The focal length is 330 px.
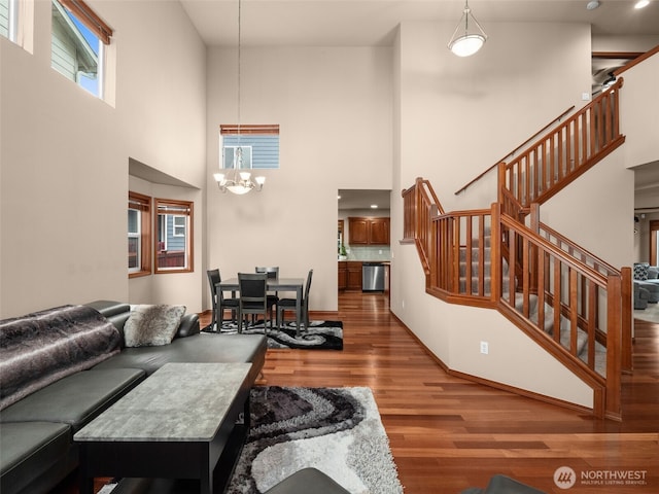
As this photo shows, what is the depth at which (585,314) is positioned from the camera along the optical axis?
3891mm

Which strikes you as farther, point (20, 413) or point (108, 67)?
point (108, 67)

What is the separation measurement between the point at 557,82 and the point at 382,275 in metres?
5.62

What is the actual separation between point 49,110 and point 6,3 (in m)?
0.72

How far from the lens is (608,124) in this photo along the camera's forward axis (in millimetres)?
4258

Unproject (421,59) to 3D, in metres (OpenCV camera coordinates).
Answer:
(1.56, -3.17, 5.49)

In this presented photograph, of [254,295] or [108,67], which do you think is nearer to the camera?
[108,67]

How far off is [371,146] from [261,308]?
12.0ft

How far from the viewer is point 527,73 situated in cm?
549

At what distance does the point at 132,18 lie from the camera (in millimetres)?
3742

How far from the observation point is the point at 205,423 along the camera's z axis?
1400mm

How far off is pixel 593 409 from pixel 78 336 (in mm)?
3848

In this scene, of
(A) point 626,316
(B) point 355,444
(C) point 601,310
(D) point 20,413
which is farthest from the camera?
(C) point 601,310

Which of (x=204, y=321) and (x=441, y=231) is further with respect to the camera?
(x=204, y=321)

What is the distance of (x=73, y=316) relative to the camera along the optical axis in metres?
2.38

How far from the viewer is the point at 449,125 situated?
552 centimetres

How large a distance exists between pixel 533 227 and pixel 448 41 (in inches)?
144

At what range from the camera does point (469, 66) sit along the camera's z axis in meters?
5.51

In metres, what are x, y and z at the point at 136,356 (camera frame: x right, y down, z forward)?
(-1.51, 0.86, 2.54)

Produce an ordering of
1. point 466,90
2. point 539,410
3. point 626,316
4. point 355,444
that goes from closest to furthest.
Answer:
point 355,444 < point 539,410 < point 626,316 < point 466,90

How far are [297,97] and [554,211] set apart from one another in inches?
187

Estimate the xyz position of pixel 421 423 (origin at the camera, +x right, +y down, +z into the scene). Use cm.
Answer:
(67, 128, 236)

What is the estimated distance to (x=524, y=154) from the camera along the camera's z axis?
14.3 feet
